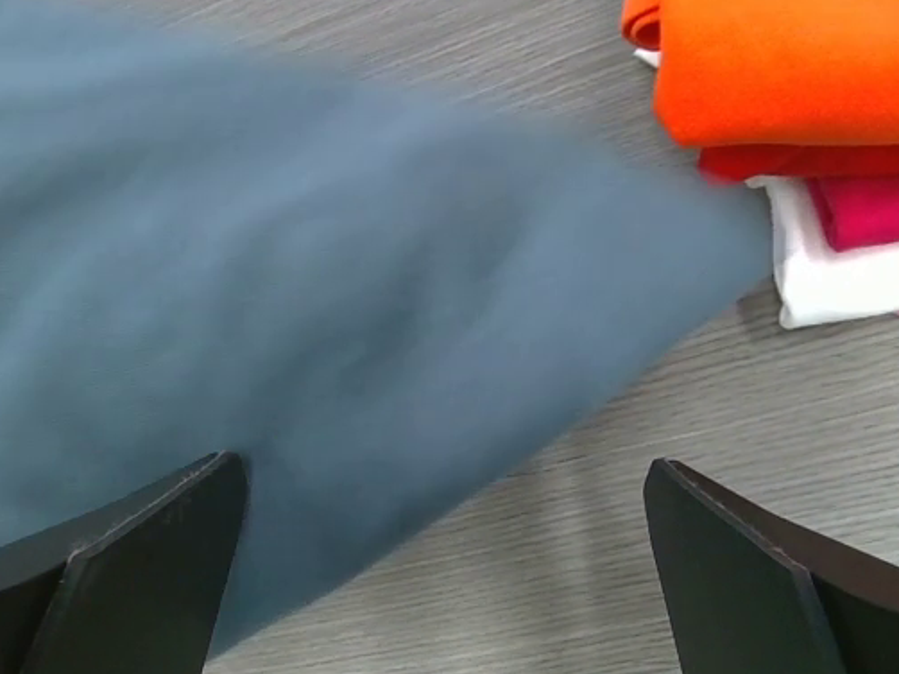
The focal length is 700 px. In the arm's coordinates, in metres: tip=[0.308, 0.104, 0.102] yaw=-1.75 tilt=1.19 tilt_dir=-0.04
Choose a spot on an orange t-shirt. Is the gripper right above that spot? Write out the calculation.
Orange t-shirt: pixel (813, 54)
Where the gripper would land: (527, 523)
Error right in the image ~ 0.081 m
Error up in the image ~ 0.077 m
Image right, in the arm's axes = (cos(yaw), sin(yaw)) = (cos(-1.75), sin(-1.75)) = (-0.178, -0.984)
Image up, in the arm's axes = (-sin(yaw), cos(yaw)) = (0.984, -0.178)
Move = error right * image right + error up * image up = 0.081 * (-0.178, -0.984) + 0.077 * (0.984, -0.178) = (0.061, -0.093) m
New position = tip + move = (0.308, 0.104) + (0.061, -0.093) = (0.369, 0.011) m
Distance to move = sqrt(0.061**2 + (-0.093)**2) = 0.111 m
Lined up (within 0.02 m)? 0.111 >= 0.02, so no
